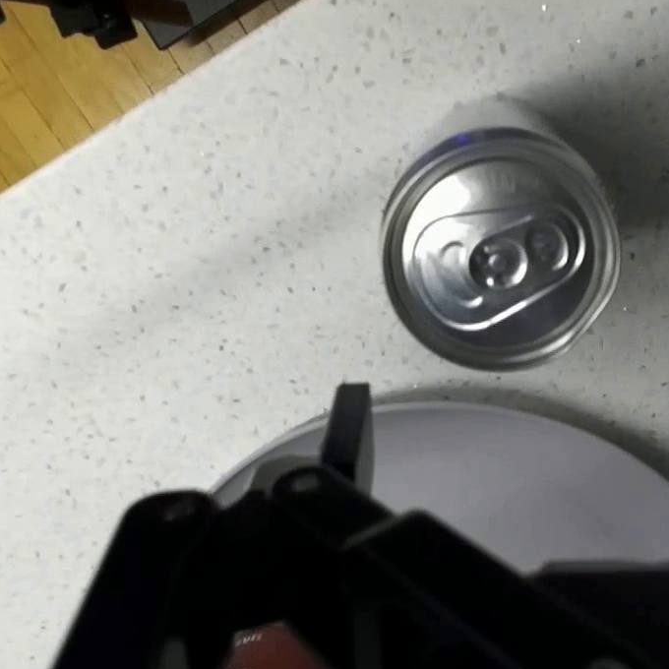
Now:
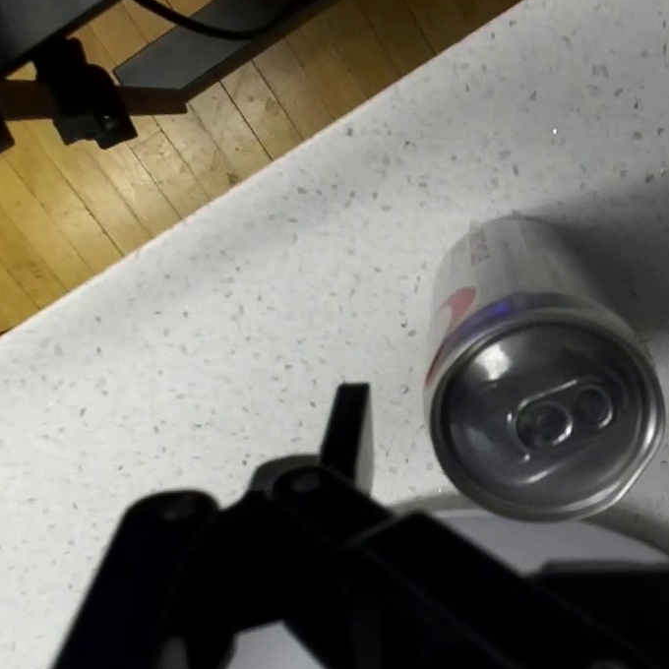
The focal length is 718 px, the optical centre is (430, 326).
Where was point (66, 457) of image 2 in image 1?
[46, 334]
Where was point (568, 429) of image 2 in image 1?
[522, 269]
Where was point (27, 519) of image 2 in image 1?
[7, 396]
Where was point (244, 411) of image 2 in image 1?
[222, 294]
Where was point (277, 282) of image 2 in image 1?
[257, 160]
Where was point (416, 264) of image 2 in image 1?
[398, 145]
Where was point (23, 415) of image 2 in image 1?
[3, 288]
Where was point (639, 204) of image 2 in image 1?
[629, 90]
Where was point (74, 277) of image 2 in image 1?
hidden
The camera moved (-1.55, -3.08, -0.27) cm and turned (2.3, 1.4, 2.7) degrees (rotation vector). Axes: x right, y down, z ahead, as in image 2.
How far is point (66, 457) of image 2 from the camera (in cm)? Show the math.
Match in image 1: (46, 334)
Lens distortion: small
With the camera's turn undone = (46, 334) rotated by (-2.3, -1.4, -2.7) degrees = (24, 382)
Shift in y = 382 - 457 = -75 px
Pixels from centre = 382 - 326 = 56 px
Depth = (focal length * move down - pixels from centre * move ahead) / shift = (718 * (-3.08) - 56 * (-0.27)) / (-75) = (-2211.44 - (-15.12)) / (-75) = -2196.32 / (-75) = 29.3 cm
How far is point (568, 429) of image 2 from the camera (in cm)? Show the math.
Match in image 1: (522, 269)
Lens distortion: small
With the camera's turn undone = (522, 269) rotated by (-2.3, -1.4, -2.7) degrees = (502, 294)
Shift in y = 294 - 429 = -135 px
Pixels from centre = 294 - 326 = -32 px
Depth = (focal length * move down - pixels from centre * move ahead) / shift = (718 * (-3.08) - (-32) * (-0.27)) / (-135) = (-2211.44 - 8.64) / (-135) = -2220.08 / (-135) = 16.4 cm
